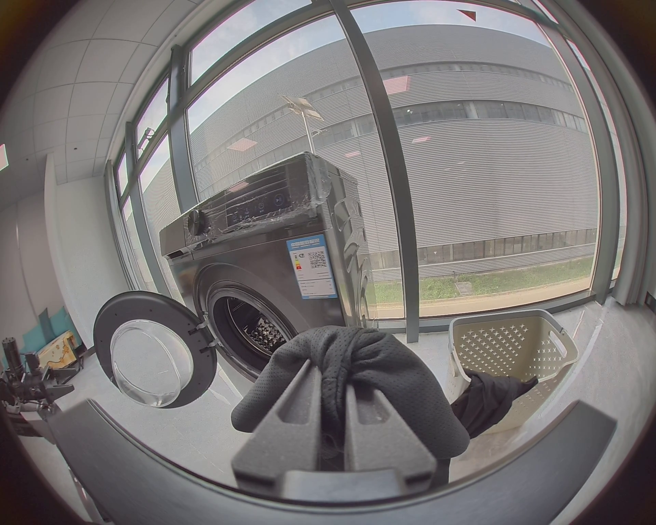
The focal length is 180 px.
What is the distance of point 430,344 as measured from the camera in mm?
818

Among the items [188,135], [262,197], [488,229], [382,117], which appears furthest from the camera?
[188,135]

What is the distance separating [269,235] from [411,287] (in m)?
0.701

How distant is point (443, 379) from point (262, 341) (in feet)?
2.637

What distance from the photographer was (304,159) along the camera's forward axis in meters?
0.242

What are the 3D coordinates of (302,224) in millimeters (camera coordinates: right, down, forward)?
(-40, -59, 274)

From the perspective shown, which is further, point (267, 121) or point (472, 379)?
point (267, 121)

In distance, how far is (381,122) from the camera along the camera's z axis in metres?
0.585

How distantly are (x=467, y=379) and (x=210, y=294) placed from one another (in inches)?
27.19

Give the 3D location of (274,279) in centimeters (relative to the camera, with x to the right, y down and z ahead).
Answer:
(-10.2, 3.3, 33.0)

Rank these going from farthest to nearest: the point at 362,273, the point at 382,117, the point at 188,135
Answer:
1. the point at 188,135
2. the point at 382,117
3. the point at 362,273

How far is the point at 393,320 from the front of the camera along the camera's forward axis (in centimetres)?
100.9

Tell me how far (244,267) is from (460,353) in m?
0.743

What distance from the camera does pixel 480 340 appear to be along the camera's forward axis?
46.6 centimetres

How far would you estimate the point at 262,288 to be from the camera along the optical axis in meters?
0.356

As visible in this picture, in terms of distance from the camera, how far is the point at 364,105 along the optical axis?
67.8 cm

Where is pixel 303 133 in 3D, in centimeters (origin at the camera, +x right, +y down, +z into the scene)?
(-13.3, -68.9, 81.6)

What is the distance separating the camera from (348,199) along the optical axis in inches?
16.76

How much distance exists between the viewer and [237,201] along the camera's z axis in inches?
11.73

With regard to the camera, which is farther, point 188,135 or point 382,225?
point 188,135

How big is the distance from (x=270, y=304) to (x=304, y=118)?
91.7 cm

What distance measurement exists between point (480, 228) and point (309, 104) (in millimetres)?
1058

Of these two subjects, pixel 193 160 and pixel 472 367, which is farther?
pixel 193 160
